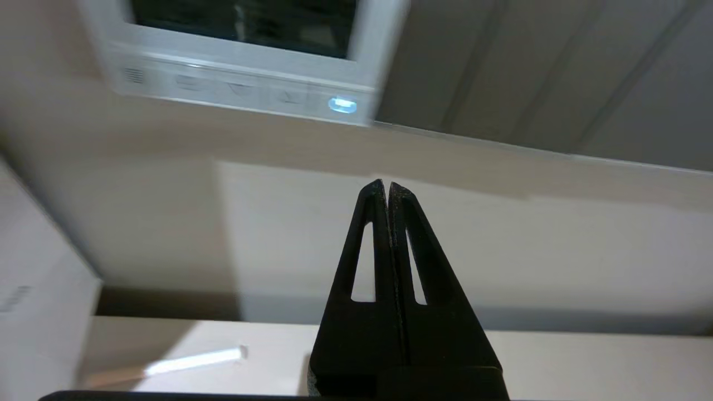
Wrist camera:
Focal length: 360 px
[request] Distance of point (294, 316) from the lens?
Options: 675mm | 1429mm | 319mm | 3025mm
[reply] 319mm
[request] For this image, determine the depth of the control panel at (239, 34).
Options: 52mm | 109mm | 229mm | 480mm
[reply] 109mm
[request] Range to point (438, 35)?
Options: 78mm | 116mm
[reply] 116mm
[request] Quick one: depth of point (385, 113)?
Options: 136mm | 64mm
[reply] 136mm
